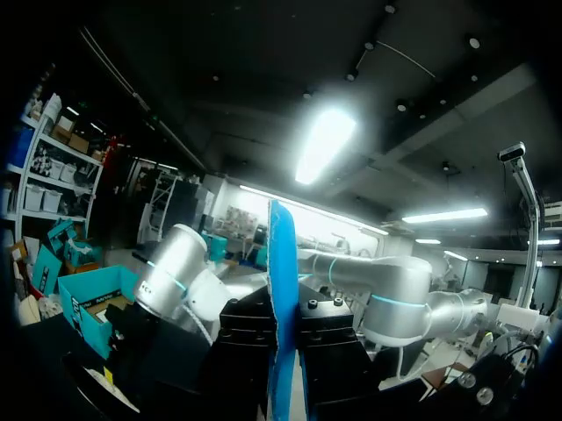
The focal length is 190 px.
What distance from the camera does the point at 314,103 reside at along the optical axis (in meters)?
2.416

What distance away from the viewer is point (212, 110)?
10.311 feet

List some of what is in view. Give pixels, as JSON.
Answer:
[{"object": "insole", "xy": [283, 289]}]

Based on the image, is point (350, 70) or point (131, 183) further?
point (131, 183)

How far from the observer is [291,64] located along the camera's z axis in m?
1.804

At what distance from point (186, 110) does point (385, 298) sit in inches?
175.11

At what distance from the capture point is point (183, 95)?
267.9cm

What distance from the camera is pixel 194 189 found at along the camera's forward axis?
178.6 centimetres

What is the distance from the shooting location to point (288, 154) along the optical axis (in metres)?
4.144

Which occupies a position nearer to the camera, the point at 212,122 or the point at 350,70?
the point at 350,70

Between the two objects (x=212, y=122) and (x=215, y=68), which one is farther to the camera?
(x=212, y=122)

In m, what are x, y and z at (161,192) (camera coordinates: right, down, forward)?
(-3.197, -0.607, 3.932)

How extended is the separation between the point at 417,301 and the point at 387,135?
2976 millimetres

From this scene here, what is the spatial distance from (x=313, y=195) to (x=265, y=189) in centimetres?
148.7

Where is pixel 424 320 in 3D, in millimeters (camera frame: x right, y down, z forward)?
(274, 207, 247)

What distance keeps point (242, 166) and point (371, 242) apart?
510.5 cm

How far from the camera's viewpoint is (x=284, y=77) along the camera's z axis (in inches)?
81.11

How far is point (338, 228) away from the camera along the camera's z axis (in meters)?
6.015
